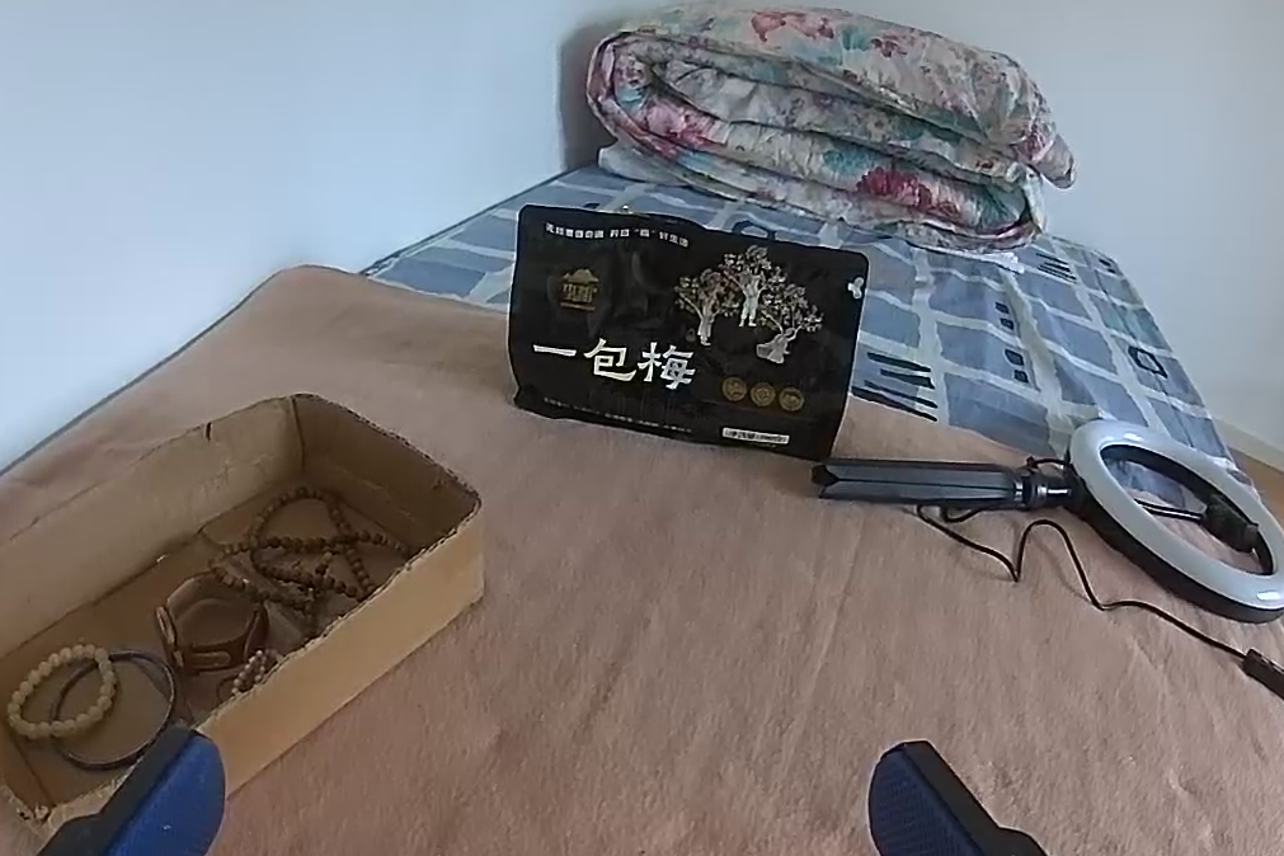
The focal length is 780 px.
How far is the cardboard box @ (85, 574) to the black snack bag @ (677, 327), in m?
About 0.401 m
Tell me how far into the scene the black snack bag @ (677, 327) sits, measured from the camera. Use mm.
About 512 mm
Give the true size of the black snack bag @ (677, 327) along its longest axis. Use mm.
About 236 mm
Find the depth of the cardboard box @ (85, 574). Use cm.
About 38.1 cm
